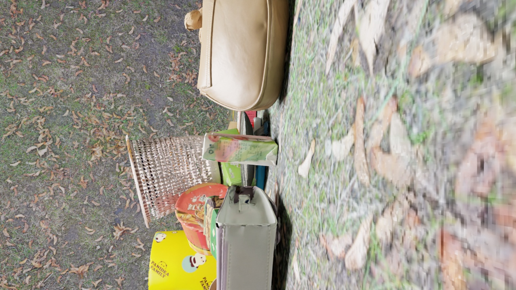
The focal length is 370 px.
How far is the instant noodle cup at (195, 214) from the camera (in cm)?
81.8
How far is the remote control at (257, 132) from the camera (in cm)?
83.0
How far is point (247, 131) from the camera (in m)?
0.751
